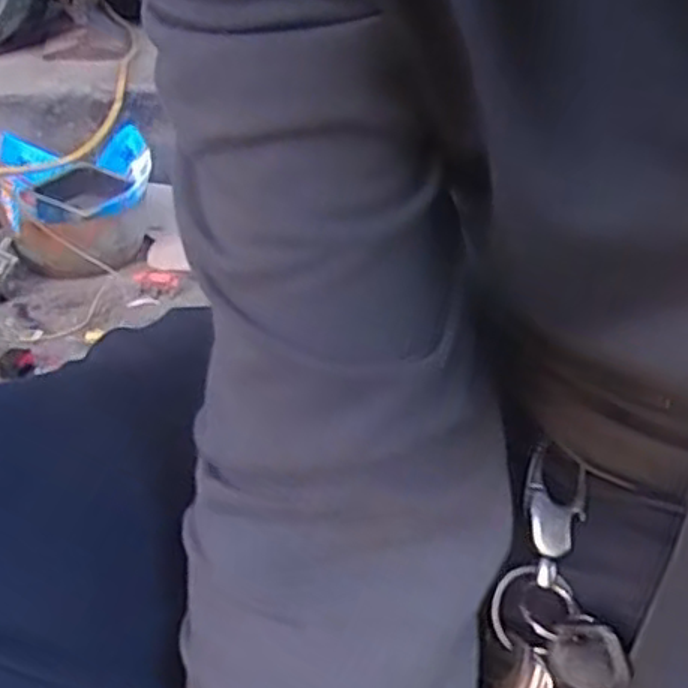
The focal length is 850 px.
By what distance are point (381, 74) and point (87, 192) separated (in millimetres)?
886

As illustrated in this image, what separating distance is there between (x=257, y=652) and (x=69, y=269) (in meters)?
0.772

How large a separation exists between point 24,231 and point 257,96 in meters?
0.774

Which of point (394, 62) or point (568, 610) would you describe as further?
point (568, 610)

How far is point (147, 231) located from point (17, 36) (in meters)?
0.438

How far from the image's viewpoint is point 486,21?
20.6 centimetres

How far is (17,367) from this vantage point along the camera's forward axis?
82.1cm

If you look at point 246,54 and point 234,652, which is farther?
point 234,652

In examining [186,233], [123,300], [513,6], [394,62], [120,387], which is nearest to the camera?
[513,6]

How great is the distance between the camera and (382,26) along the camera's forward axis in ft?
0.731

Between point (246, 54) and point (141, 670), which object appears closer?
point (246, 54)

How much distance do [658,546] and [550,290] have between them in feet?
0.464

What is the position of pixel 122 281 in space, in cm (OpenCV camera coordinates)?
(-25.8, -7.3, 96.6)

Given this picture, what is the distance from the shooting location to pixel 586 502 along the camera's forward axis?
0.355 meters

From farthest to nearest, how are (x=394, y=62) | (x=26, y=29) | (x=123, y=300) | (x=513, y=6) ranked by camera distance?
(x=26, y=29) → (x=123, y=300) → (x=394, y=62) → (x=513, y=6)

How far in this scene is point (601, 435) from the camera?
1.142 ft

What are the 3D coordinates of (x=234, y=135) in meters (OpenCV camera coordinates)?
(-0.030, -0.057, 0.227)

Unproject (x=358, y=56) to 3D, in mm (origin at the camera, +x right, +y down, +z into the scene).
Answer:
(4, -77, 224)

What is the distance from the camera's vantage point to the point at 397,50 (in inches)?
8.92

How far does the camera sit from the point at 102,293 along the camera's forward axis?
96.0cm

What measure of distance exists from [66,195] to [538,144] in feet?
2.971

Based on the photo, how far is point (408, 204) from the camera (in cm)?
23.7

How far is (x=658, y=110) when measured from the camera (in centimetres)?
20.8
